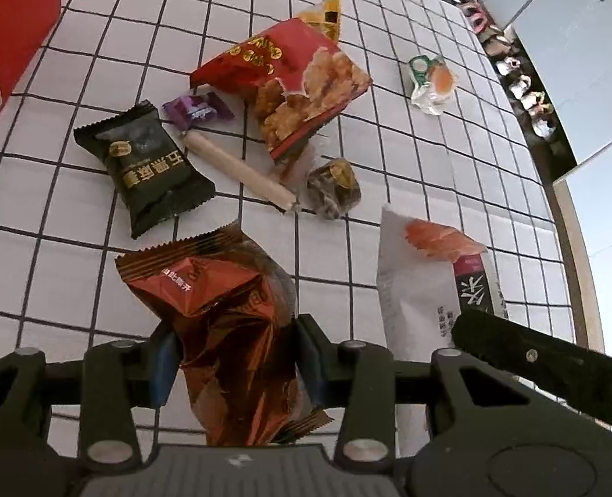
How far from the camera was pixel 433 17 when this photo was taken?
1.547 ft

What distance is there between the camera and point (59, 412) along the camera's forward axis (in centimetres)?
17.6

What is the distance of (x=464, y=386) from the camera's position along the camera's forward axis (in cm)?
8.1

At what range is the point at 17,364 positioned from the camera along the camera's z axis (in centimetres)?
7.7

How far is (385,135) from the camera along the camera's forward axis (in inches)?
13.41

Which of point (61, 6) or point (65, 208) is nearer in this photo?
point (65, 208)

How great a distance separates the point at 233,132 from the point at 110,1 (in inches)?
6.03

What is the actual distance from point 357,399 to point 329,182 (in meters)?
0.193

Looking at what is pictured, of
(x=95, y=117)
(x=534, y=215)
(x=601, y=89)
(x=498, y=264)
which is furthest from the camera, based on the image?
(x=601, y=89)

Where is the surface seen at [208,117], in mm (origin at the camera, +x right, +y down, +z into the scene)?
(-61, -83, 264)

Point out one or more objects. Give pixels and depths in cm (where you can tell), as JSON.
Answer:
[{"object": "clear-wrapped orange jelly", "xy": [430, 82]}, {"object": "purple candy", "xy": [198, 108], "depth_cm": 25.8}, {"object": "yellow packet", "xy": [325, 13], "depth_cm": 30.8}, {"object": "crinkled brown foil snack packet", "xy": [229, 326], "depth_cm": 12.6}, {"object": "tan stick", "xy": [238, 170], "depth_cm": 26.0}, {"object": "dark round sweet", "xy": [333, 187], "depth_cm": 26.1}]

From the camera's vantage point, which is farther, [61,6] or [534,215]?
[534,215]

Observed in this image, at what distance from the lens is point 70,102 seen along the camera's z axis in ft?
0.763

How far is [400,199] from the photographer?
321 mm

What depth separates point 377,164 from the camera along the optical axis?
325 millimetres

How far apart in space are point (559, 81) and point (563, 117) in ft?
0.623

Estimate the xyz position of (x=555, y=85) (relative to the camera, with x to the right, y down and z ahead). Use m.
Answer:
(1.308, -0.785, 1.842)

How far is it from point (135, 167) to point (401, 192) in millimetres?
197
